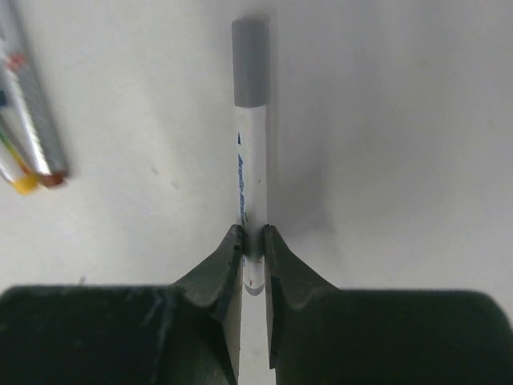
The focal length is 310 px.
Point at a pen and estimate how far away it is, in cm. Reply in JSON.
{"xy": [248, 31], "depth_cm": 11.5}
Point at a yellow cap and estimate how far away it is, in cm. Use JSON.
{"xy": [26, 184], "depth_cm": 13.6}
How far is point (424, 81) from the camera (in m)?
0.124
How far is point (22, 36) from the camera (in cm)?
11.6
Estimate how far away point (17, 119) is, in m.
0.131
